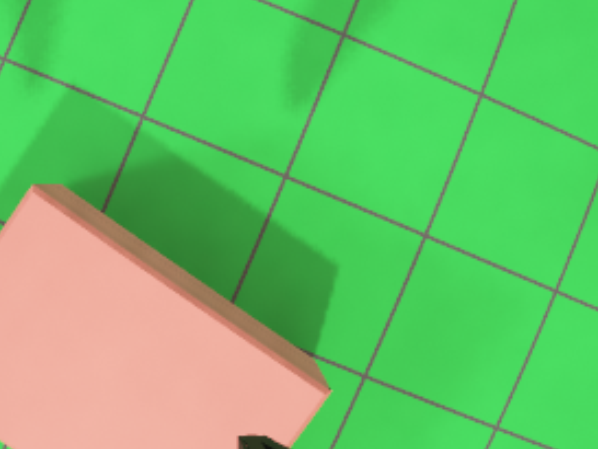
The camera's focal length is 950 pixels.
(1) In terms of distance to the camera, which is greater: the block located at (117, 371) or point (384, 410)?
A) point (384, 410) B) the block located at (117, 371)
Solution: A
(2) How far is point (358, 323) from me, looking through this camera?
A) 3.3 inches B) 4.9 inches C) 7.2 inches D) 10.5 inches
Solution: D
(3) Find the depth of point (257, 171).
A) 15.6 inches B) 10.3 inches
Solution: B
